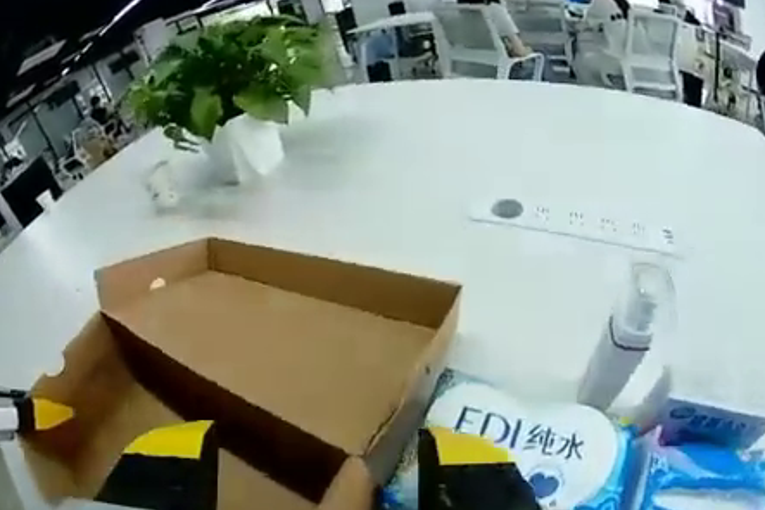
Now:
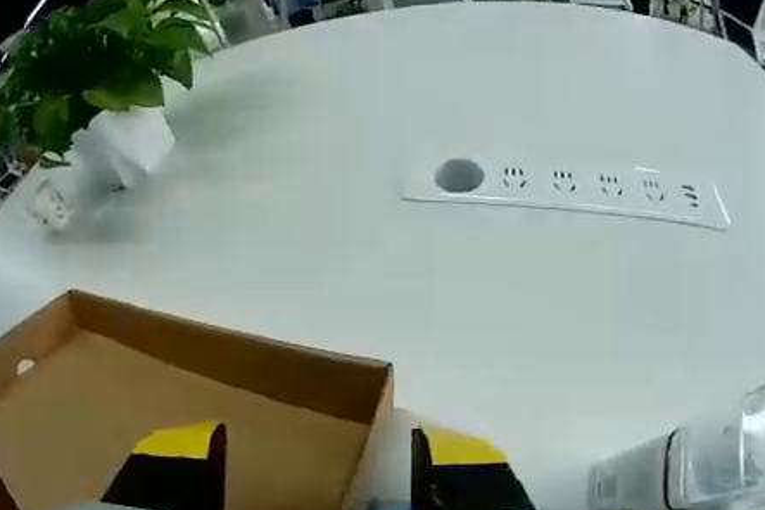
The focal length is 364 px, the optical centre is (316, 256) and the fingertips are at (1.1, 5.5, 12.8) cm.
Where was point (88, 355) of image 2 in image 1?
[209, 287]
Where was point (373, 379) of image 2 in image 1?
[446, 295]
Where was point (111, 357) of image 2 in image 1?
[229, 288]
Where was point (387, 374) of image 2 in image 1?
[457, 293]
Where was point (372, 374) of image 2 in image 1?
[446, 291]
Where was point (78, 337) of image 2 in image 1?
[204, 274]
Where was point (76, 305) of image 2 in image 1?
[213, 248]
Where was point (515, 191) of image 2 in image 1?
[542, 221]
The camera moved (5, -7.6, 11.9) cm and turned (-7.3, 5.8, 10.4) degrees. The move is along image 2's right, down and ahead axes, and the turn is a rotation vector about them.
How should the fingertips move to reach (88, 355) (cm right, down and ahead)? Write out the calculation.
Same point in image 1: (209, 287)
Lens distortion: too large to triangulate
Depth ≈ 24.9 cm
Right of the camera ≈ -18.7 cm
Down from the camera ≈ 8.1 cm
From the fingertips = (right, down, depth) − fingertips = (-18.7, 8.1, 24.9) − (1.1, 5.5, 12.8) = (-19.8, 2.6, 12.1) cm
Between the fingers? no
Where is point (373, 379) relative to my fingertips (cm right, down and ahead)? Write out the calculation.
Same point in image 1: (446, 295)
Lens distortion: small
With the camera's turn undone = (446, 295) rotated by (7.3, -5.8, -10.4) degrees = (406, 228)
Parallax in y = 228 − 379 = -151 px
Pixels from centre = 228 − 256 = -28 px
Depth = (focal length × move down − pixels from centre × move ahead) / parallax = (364 × (-7.6) − (-28) × 11.9) / (-151) = (-2766.4 − (-333.2)) / (-151) = -2433.2 / (-151) = 16.1 cm
Right of the camera ≈ 2.7 cm
Down from the camera ≈ 5.7 cm
From the fingertips = (right, down, depth) − fingertips = (2.7, 5.7, 16.1) − (1.1, 5.5, 12.8) = (1.6, 0.2, 3.3) cm
Between the fingers? no
